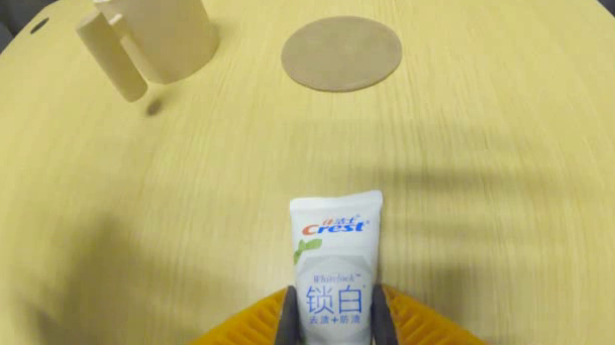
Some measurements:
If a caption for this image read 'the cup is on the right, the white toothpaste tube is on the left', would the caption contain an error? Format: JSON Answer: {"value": "yes"}
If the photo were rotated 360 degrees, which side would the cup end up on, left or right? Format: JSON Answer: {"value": "left"}
